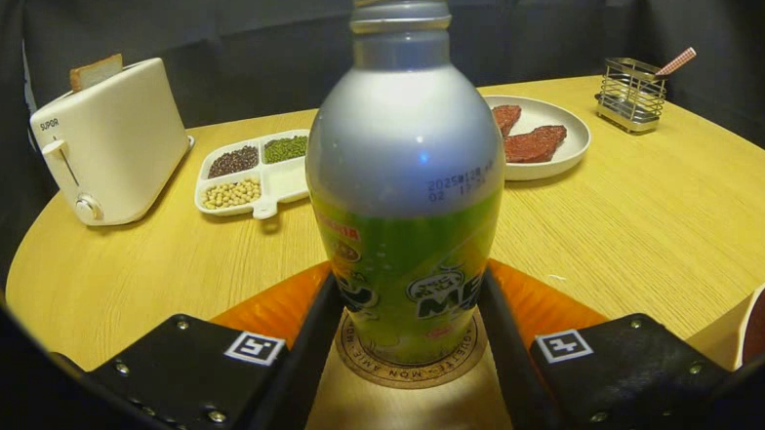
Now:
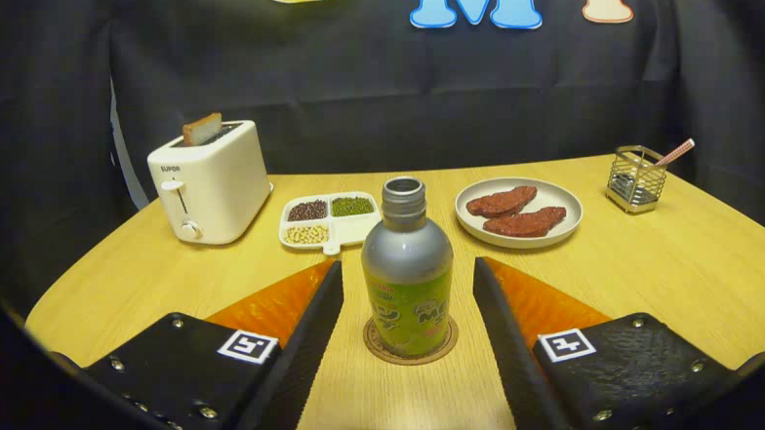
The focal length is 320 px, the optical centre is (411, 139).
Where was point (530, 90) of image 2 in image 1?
[489, 10]
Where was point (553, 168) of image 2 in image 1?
[527, 89]
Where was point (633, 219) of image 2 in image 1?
[639, 140]
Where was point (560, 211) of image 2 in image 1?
[559, 130]
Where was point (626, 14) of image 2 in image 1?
out of view
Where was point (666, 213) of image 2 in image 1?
[670, 133]
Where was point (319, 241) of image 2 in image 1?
[248, 200]
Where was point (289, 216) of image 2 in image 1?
[209, 173]
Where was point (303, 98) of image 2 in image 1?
[225, 33]
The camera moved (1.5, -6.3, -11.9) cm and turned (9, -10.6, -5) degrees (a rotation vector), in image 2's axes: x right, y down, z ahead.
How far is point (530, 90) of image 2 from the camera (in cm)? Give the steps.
Same point in image 1: (489, 10)
Lens distortion: too large to triangulate
Estimated depth ≈ 75.2 cm
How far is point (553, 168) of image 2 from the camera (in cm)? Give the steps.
Same point in image 1: (527, 89)
Lens distortion: too large to triangulate
Estimated depth ≈ 63.0 cm
